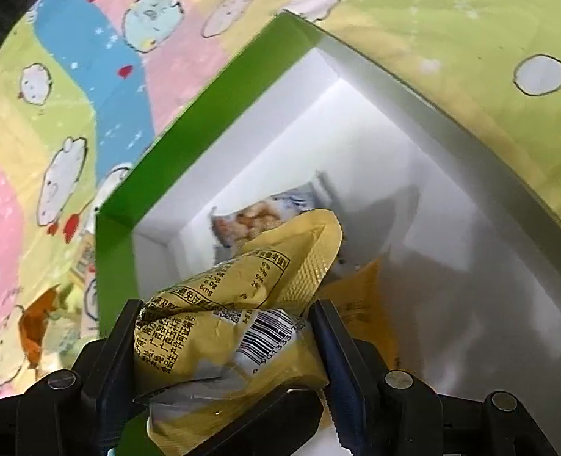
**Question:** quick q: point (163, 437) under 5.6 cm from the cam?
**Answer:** No

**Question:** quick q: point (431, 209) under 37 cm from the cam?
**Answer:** Yes

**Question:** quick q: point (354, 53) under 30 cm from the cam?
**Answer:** Yes

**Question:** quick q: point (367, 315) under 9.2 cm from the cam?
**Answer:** No

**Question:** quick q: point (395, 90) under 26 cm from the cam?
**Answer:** Yes

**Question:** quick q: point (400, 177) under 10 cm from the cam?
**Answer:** No

